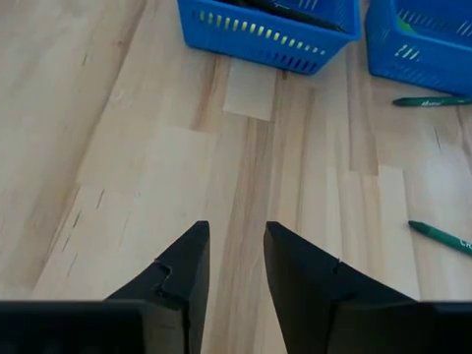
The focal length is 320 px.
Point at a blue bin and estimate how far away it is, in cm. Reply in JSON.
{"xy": [230, 29], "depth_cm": 26.5}
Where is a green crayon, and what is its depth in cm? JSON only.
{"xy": [460, 245], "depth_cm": 24.1}
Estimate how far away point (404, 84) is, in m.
0.317
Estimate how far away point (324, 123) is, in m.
0.280
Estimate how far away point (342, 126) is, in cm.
28.1
